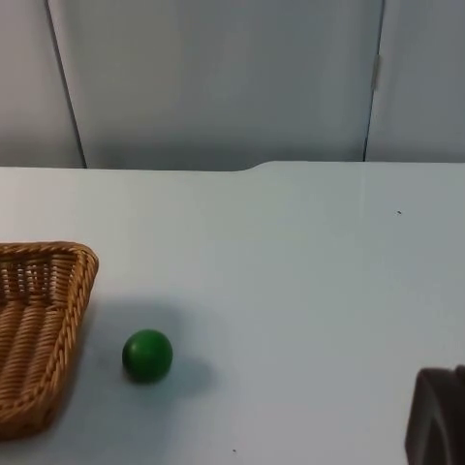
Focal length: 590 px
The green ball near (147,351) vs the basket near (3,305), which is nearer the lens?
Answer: The green ball.
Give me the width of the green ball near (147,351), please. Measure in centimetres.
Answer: Roughly 4 centimetres.
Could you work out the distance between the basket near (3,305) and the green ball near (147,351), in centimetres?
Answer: Roughly 17 centimetres.
